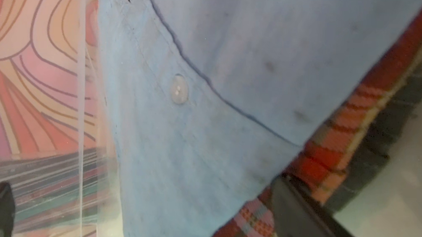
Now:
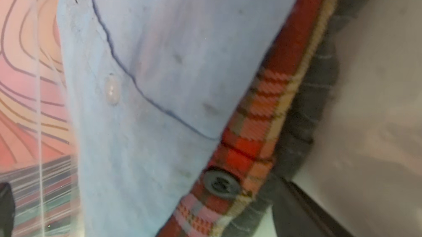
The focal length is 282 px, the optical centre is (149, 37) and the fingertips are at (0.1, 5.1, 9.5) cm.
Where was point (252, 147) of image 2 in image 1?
[331, 157]
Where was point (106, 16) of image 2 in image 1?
[170, 17]
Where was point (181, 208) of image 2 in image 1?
[243, 210]
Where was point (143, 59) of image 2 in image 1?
[222, 63]
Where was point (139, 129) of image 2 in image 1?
[212, 130]
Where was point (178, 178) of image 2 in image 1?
[250, 181]
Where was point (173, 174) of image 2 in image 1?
[245, 177]
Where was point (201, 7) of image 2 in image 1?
[304, 19]
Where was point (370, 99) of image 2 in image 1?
out of view
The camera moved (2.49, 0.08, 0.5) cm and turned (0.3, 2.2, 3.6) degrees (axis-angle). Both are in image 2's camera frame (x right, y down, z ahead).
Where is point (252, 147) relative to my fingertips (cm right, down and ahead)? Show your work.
Same point in image 1: (331, 157)
Lens distortion: small
With the camera's turn undone = (331, 157) rotated by (-0.3, -2.2, -3.6) degrees = (323, 145)
Shift in x = 323 - 252 = 71 px
Pixels from centre = 323 - 149 = 174 px
Depth = (focal length * move right - pixels from centre * move ahead) / shift = (282 * 2.49 - 174 * 0.5) / 71 = (702.18 - 87) / 71 = 615.18 / 71 = 8.7 cm
Right of the camera: about 3.2 cm
Down from the camera: about 3.1 cm
Offset = (right, down, depth) - fingertips = (3.2, 3.1, 8.7) - (0.1, 5.1, 9.5) = (3.1, -2.0, -0.8) cm
Would the fingertips close on that exact spot? no
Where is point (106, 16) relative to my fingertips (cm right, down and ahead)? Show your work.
Same point in image 1: (170, 17)
Lens distortion: small
With the camera's turn undone = (170, 17) rotated by (-0.3, -2.2, -3.6) degrees = (158, 18)
Shift in x = 158 - 106 = 52 px
Pixels from centre = 158 - 149 = 9 px
Depth = (focal length * move right - pixels from centre * move ahead) / shift = (282 * 2.49 - 9 * 0.5) / 52 = (702.18 - 4.5) / 52 = 697.68 / 52 = 13.4 cm
Right of the camera = (x - centre x) * depth / focal length = (106 - 149) * 13.4 / 282 = -2.0 cm
Down from the camera = (y - centre y) * depth / focal length = (16 - 37) * 13.4 / 282 = -1.0 cm
Offset = (right, down, depth) - fingertips = (-2.0, -1.0, 13.4) - (0.1, 5.1, 9.5) = (-2.1, -6.1, 3.9) cm
Would the fingertips close on that exact spot? no
